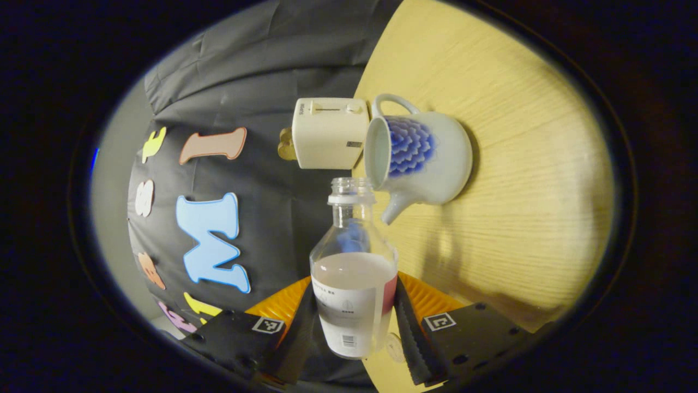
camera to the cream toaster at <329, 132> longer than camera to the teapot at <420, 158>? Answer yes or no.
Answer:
Yes
